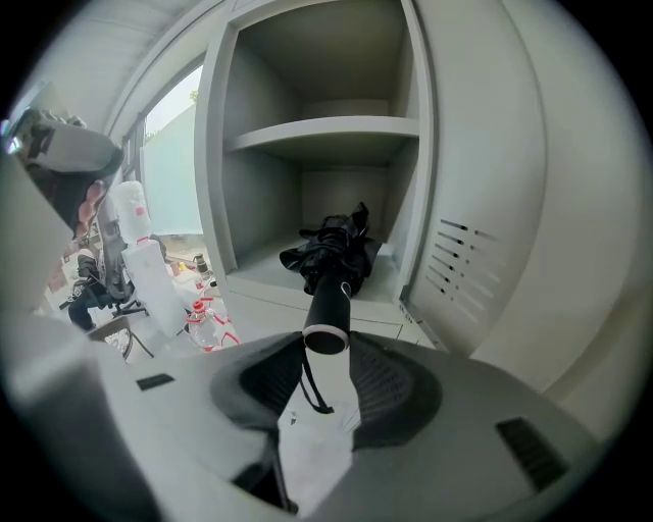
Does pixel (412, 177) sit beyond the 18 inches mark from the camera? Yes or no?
no

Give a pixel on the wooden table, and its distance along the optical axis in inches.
I don't see any wooden table in this image.

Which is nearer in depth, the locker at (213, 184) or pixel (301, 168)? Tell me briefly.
Closer: the locker at (213, 184)

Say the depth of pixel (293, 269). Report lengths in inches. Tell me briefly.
8.7 inches.

